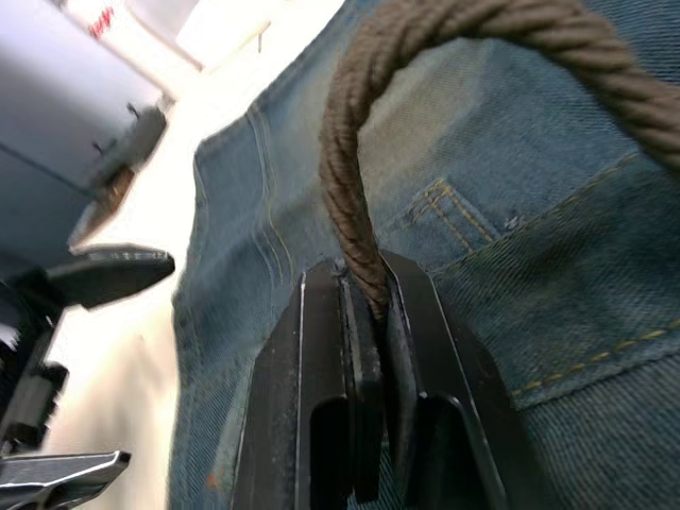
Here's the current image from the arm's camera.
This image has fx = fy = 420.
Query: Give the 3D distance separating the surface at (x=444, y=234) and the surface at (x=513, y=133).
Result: 4.2 cm
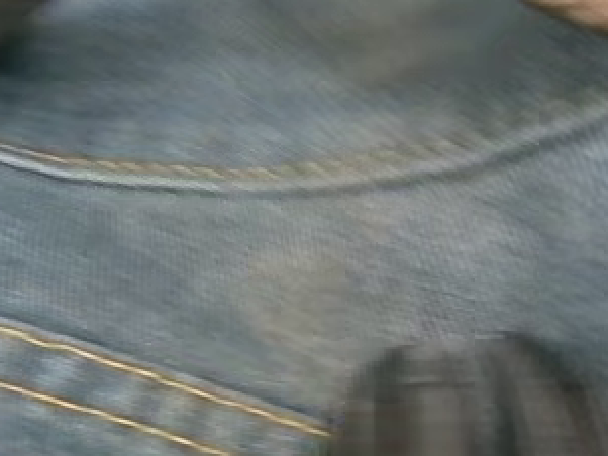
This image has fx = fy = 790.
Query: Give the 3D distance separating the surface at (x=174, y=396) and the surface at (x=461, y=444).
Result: 4.6 cm
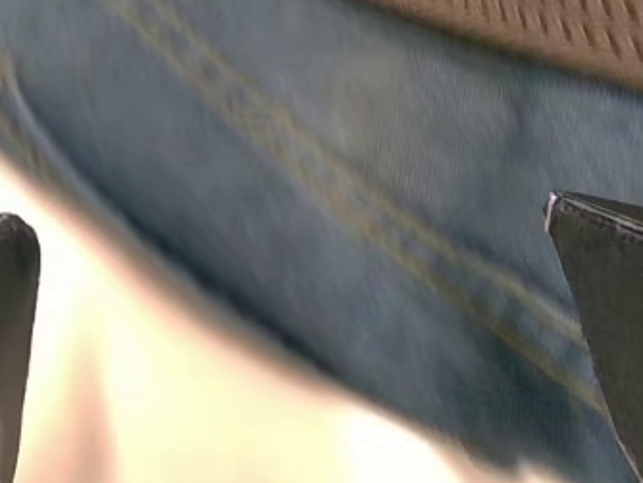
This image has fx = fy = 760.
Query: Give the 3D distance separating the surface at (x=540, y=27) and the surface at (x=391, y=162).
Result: 4.0 cm
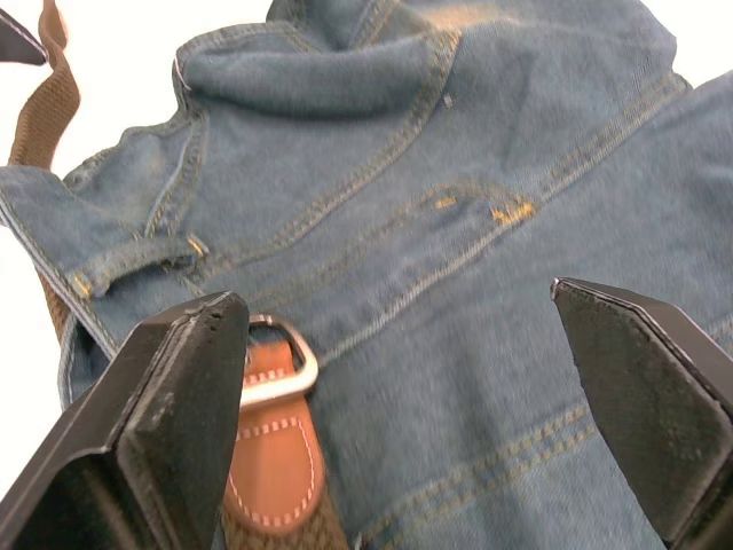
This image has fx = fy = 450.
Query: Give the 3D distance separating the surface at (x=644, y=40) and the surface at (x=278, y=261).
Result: 22.9 cm
